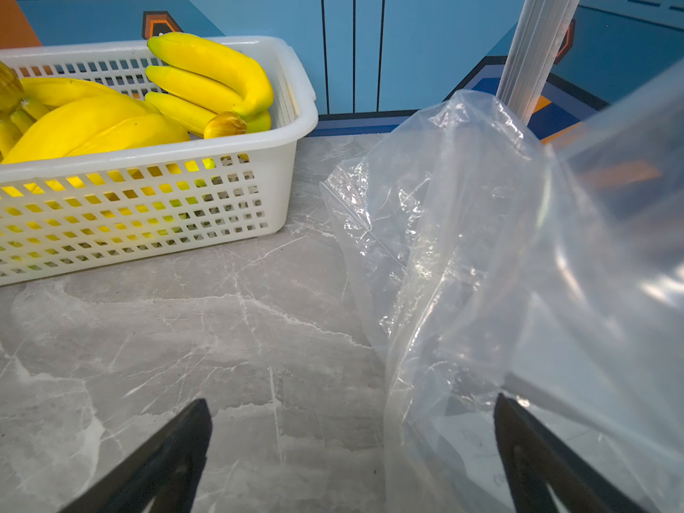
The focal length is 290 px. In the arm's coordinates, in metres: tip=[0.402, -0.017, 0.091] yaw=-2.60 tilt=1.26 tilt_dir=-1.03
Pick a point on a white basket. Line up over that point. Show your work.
White basket: at (47, 218)
Where the gripper would land: (355, 471)
Gap right in the image ~ -0.196 m
Gap up in the image ~ 0.110 m
Image right, in the arm's axes = (cos(yaw), sin(yaw)) = (cos(-2.60), sin(-2.60)) = (-0.857, -0.516)
Image up, in the arm's axes = (-sin(yaw), cos(yaw)) = (0.516, -0.857)
Move = gap right * image right + gap up * image up = -0.196 * (-0.857, -0.516) + 0.110 * (0.516, -0.857) = (0.225, 0.007) m
New position = tip + move = (0.402, -0.017) + (0.225, 0.007) = (0.627, -0.010) m
Length of the move = sqrt(0.225**2 + 0.007**2) = 0.225 m
Lined up before moving (within 0.02 m)? 0.225 >= 0.02, so no
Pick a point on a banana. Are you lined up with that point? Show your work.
Banana: at (189, 52)
Where the gripper would land: (355, 471)
Gap right in the image ~ -0.176 m
Gap up in the image ~ 0.320 m
Image right, in the arm's axes = (cos(yaw), sin(yaw)) = (cos(-2.60), sin(-2.60)) = (-0.857, -0.516)
Image up, in the arm's axes = (-sin(yaw), cos(yaw)) = (0.516, -0.857)
Move = gap right * image right + gap up * image up = -0.176 * (-0.857, -0.516) + 0.320 * (0.516, -0.857) = (0.316, -0.183) m
New position = tip + move = (0.402, -0.017) + (0.316, -0.183) = (0.718, -0.200) m
Length of the move = sqrt(0.316**2 + (-0.183)**2) = 0.365 m
Lined up (within 0.02 m)? 0.365 >= 0.02, so no
